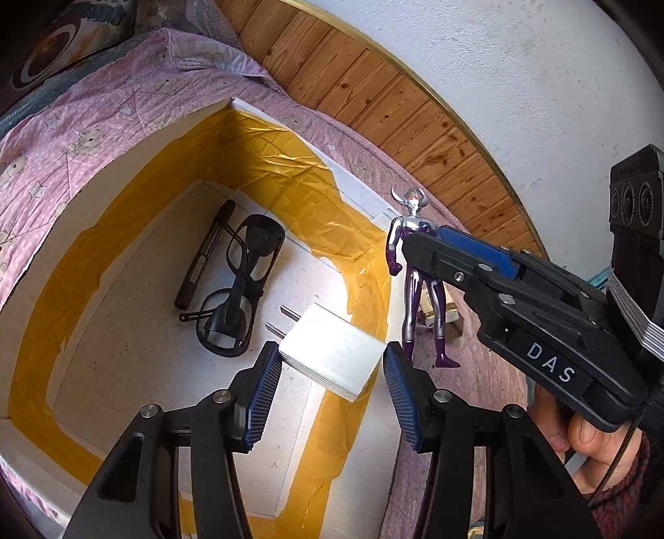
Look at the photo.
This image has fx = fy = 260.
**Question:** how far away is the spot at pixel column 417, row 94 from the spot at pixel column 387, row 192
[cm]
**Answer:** 25.6

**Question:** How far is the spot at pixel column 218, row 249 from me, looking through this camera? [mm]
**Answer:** 242

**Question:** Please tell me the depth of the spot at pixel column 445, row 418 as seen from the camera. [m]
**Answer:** 0.065

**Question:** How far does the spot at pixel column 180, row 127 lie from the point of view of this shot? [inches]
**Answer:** 5.6

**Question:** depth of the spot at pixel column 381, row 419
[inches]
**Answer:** 6.0

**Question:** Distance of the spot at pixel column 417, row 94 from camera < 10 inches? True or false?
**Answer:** false

